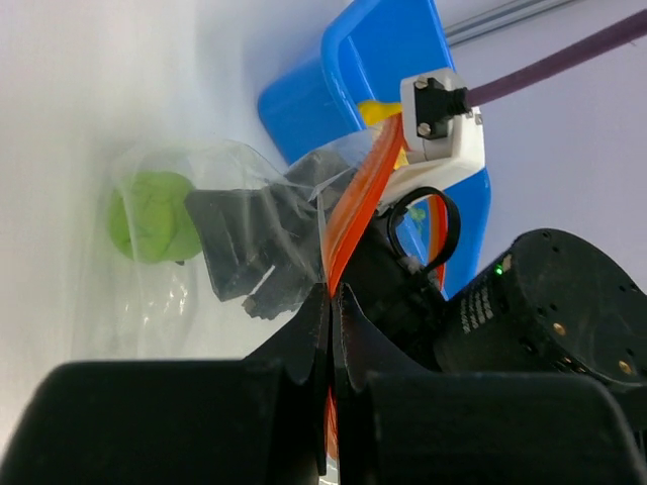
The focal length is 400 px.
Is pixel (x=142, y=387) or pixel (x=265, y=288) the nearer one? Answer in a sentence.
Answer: Pixel (x=142, y=387) is closer to the camera.
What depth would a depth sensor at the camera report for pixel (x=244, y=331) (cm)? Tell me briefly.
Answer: About 38.4 centimeters.
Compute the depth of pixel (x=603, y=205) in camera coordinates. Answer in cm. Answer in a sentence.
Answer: The camera is 61.1 centimeters from pixel (x=603, y=205).
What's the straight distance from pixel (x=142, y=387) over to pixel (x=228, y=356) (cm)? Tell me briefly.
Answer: 35.5 centimeters or so.
